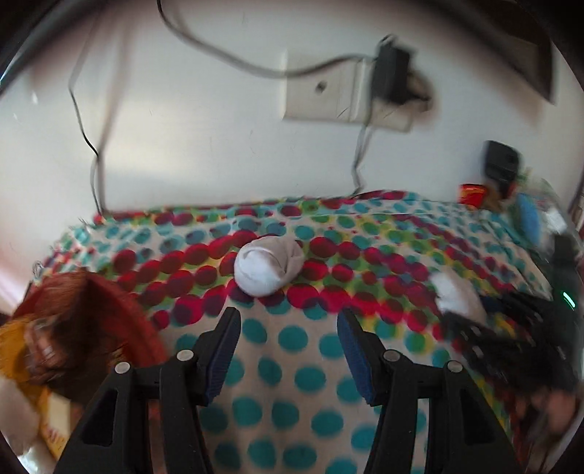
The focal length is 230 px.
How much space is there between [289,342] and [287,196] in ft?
0.681

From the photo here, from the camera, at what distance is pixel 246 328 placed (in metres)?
0.171

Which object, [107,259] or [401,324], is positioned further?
[107,259]

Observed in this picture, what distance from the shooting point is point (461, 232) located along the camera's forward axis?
0.951 feet

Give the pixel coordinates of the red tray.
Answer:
[120, 313]

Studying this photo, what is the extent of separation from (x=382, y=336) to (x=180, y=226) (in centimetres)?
26.7

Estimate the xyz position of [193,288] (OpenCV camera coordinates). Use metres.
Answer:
(-0.094, 0.037, 0.208)

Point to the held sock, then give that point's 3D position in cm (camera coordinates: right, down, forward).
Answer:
(456, 295), at (16.7, 4.3, 17.3)

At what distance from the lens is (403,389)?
55 mm

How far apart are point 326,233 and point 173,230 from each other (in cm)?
19.5

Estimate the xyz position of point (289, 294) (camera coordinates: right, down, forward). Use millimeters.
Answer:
(2, 41, 210)

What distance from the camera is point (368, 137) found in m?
0.258

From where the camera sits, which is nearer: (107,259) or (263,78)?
(263,78)

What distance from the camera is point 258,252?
0.575 ft

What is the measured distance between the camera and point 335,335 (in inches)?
7.18

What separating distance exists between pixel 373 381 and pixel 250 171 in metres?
0.272

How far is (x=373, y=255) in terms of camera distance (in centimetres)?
24.8

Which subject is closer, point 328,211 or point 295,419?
point 295,419

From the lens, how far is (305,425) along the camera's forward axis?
0.130 metres
